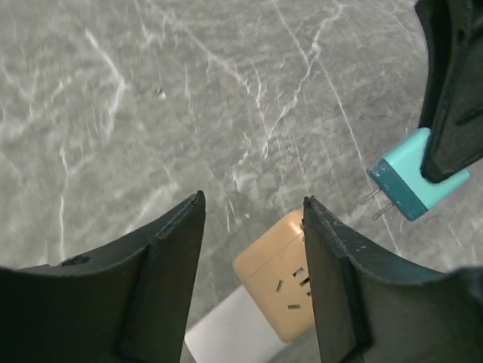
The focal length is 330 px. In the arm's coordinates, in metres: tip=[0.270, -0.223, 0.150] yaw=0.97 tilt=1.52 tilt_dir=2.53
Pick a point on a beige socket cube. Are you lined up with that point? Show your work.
Beige socket cube: at (272, 271)
Spot straight below the gripper: (216, 287)
Gap right in the picture ≈ 0.023 m
Gap up in the picture ≈ -0.011 m (as if seen from straight overhead; perspective puts the point's pixel above the landing spot)
Picture right, in the arm's axes = (cos(yaw), sin(yaw)) = (cos(0.97), sin(0.97)) = (0.565, 0.825)
Picture up, in the arm's axes = (-sin(yaw), cos(yaw)) = (-0.825, 0.565)
Move = gap right × picture right + gap up × picture up = 0.023 × (0.565, 0.825) + (-0.011) × (-0.825, 0.565) = (0.022, 0.013) m
Goal = tip + move = (0.270, -0.223) + (0.022, 0.013) = (0.292, -0.210) m
Length of the move = √(0.022² + 0.013²) = 0.026 m
Lined up (within 0.02 m)? 0.026 ≥ 0.02, so no
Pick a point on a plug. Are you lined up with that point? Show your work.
Plug: at (397, 173)
Spot straight below the gripper: (216, 287)
Gap right in the picture ≈ 0.087 m
Gap up in the picture ≈ 0.037 m
Picture right, in the arm's axes = (cos(yaw), sin(yaw)) = (cos(0.97), sin(0.97)) = (0.565, 0.825)
Picture up, in the arm's axes = (-sin(yaw), cos(yaw)) = (-0.825, 0.565)
Move = gap right × picture right + gap up × picture up = 0.087 × (0.565, 0.825) + 0.037 × (-0.825, 0.565) = (0.019, 0.093) m
Goal = tip + move = (0.270, -0.223) + (0.019, 0.093) = (0.289, -0.130) m
Length of the move = √(0.019² + 0.093²) = 0.095 m
Lined up (within 0.02 m)? 0.095 ≥ 0.02, so no
